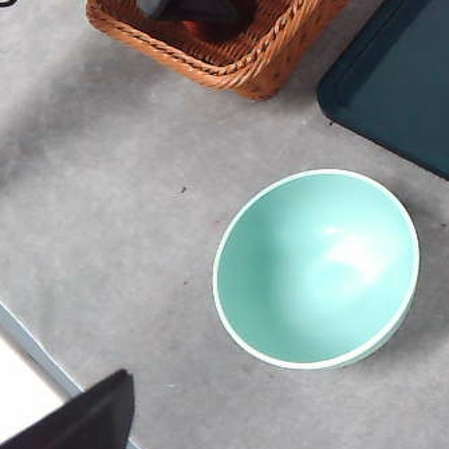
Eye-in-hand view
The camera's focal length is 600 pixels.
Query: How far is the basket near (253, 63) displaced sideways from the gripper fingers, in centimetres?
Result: Left by 3.2 centimetres
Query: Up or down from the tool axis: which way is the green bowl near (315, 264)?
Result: Down
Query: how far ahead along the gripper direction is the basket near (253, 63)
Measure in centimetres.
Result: 31.9 centimetres
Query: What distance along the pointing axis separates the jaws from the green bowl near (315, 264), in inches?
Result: 10.1 inches
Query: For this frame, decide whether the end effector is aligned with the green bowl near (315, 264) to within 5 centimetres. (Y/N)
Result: N
